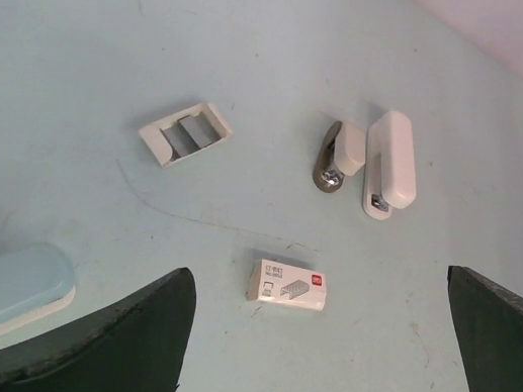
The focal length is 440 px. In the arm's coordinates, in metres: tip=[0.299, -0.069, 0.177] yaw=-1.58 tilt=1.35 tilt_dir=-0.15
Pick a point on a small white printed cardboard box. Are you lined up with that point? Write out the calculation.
Small white printed cardboard box: at (286, 285)
Spot straight below the gripper: (184, 347)
Offset right in the picture ≈ 0.061 m
Offset up in the picture ≈ 0.046 m
Picture right, in the arm's axes = (cos(yaw), sin(yaw)) = (cos(-1.58), sin(-1.58)) = (-0.009, -1.000)
Picture up, in the arm's axes = (-sin(yaw), cos(yaw)) = (1.000, -0.009)
Move = offset right × picture right + offset up × picture up = 0.061 × (-0.009, -1.000) + 0.046 × (1.000, -0.009) = (0.045, -0.061) m
New position = tip + move = (0.299, -0.069) + (0.045, -0.061) = (0.344, -0.130) m
Length of the move = √(0.045² + (-0.061)²) = 0.076 m
Lined up (within 0.02 m)? 0.076 ≥ 0.02, so no
